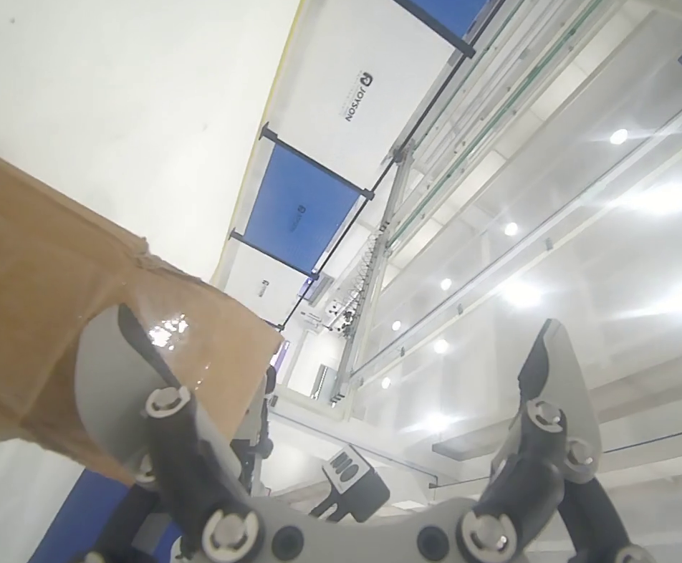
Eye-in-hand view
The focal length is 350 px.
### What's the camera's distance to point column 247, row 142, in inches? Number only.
21

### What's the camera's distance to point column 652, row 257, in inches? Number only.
132

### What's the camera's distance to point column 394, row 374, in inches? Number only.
264

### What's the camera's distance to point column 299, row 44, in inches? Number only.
109

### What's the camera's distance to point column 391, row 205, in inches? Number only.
242

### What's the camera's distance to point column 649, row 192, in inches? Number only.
132

